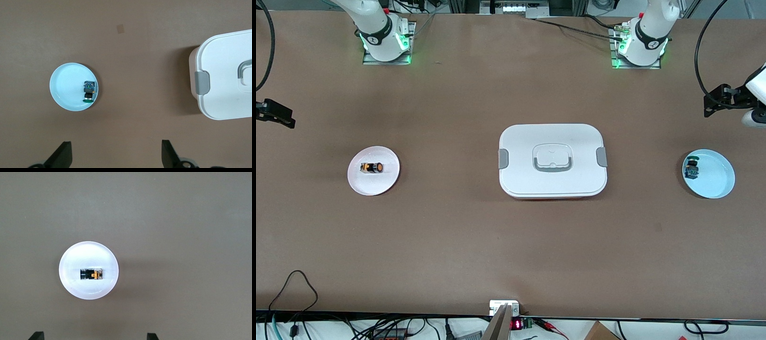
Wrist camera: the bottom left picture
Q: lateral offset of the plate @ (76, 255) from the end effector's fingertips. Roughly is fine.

9 centimeters to the left

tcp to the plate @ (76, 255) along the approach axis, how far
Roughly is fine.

40 centimeters

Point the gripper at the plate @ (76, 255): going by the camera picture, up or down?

Up

